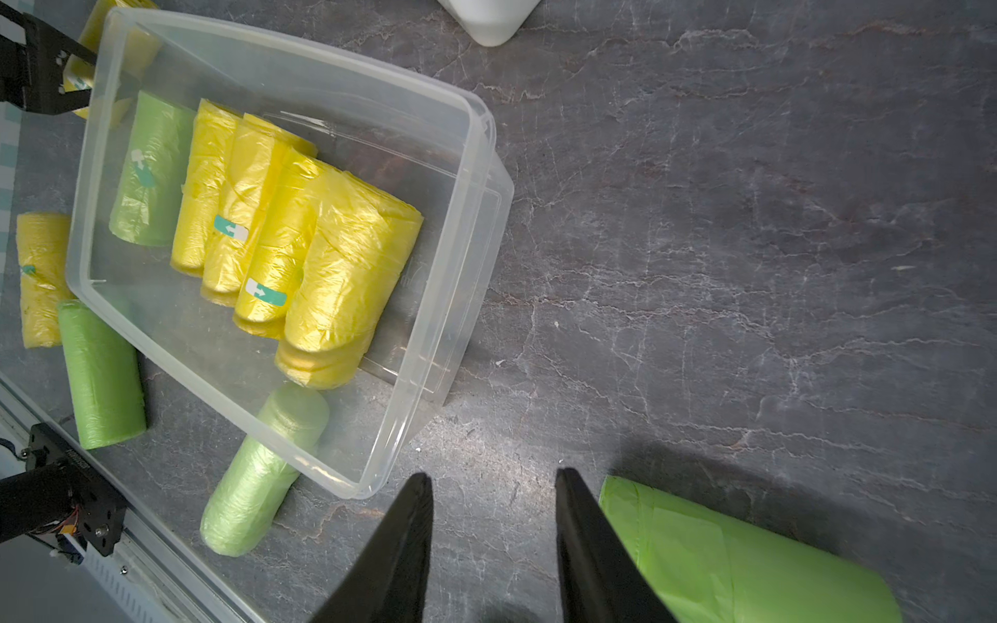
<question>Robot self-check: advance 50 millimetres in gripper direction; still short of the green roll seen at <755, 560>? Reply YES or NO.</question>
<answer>NO</answer>
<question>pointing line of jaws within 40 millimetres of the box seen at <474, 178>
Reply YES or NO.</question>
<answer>NO</answer>
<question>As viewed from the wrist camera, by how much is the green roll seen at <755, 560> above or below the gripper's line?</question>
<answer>Go 90 millimetres down.</answer>
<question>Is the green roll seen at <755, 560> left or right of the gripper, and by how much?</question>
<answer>Roughly 125 millimetres right for the green roll seen at <755, 560>.</answer>
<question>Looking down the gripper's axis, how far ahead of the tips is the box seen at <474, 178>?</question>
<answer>103 millimetres ahead.</answer>
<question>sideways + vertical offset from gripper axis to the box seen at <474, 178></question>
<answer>The sideways and vertical offset from the gripper's axis to the box seen at <474, 178> is 9 millimetres left and 64 millimetres up.</answer>
